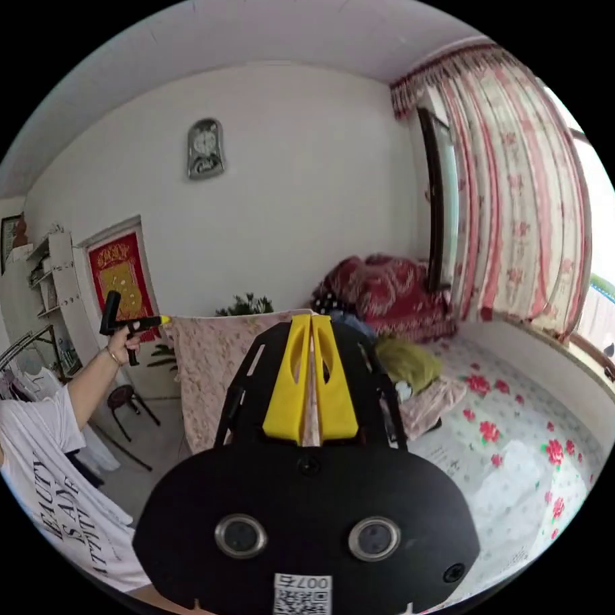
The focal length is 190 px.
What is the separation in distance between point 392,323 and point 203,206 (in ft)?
6.74

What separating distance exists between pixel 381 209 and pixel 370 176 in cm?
38.2

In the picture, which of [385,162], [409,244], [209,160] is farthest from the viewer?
[409,244]

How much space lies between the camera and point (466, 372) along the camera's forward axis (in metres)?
1.24

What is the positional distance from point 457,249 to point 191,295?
9.371 ft

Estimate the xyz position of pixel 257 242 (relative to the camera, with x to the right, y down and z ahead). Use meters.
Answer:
(-0.500, -0.658, 1.810)

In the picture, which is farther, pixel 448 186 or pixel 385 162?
pixel 385 162

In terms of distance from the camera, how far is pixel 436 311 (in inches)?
63.78

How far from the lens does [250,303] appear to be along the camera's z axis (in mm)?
1648

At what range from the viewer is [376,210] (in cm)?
190.9

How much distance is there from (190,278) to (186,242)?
0.40 m

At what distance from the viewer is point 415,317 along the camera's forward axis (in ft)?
5.14

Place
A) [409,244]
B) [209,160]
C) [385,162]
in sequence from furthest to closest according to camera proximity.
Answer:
1. [409,244]
2. [385,162]
3. [209,160]

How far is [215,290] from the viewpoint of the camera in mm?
1903

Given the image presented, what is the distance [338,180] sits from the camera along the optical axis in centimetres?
170.4

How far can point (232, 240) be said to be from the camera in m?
1.74

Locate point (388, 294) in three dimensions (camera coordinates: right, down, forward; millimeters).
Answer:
(697, -120, 1545)

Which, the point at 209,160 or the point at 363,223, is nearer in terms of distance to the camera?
the point at 209,160

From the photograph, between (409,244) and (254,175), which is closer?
(254,175)

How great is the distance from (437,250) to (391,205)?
0.90 m

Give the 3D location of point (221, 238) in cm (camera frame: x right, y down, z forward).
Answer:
(-84.6, -69.6, 170.7)

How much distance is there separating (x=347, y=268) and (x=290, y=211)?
0.82 meters

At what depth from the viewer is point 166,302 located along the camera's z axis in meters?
1.82
